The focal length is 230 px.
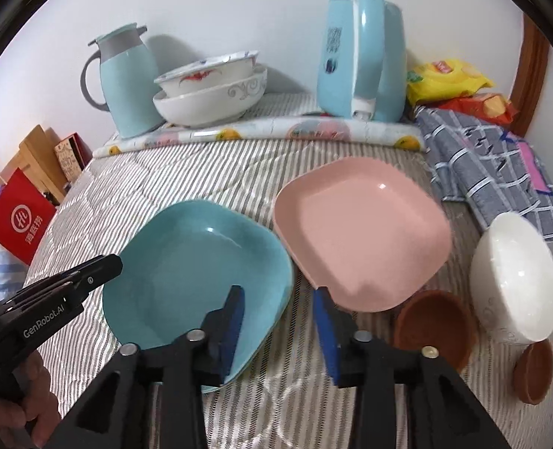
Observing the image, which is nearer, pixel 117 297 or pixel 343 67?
pixel 117 297

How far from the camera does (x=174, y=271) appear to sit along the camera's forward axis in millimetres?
187

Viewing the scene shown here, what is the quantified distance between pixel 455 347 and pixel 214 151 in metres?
0.35

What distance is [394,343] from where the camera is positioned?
0.12 m

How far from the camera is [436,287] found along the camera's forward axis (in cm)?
16.1

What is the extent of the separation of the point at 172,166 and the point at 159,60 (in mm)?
309

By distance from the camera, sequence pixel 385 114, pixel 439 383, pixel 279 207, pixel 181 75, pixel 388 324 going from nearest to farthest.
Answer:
pixel 439 383
pixel 388 324
pixel 279 207
pixel 181 75
pixel 385 114

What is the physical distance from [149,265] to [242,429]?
164 millimetres

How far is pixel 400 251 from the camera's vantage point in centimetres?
18.6

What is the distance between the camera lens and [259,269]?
0.17m

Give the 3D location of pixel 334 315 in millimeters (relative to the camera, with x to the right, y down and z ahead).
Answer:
(24, 38, 88)

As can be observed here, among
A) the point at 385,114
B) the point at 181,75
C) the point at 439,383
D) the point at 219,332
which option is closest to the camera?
the point at 439,383

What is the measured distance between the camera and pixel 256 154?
0.935 feet

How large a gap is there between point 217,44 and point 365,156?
363 mm

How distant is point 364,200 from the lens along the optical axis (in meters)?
0.22

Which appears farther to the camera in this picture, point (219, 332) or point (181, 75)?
point (181, 75)

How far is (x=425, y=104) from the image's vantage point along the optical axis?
28.7cm

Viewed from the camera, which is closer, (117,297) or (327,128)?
(117,297)

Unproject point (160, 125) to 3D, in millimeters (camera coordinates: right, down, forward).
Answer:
(-233, -203, 389)

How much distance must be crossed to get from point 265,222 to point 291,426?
18.0 cm

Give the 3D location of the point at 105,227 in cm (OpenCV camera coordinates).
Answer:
(-23.2, 0.2, 24.7)

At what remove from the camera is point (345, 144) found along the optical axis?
0.28m

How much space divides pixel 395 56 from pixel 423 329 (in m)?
0.32
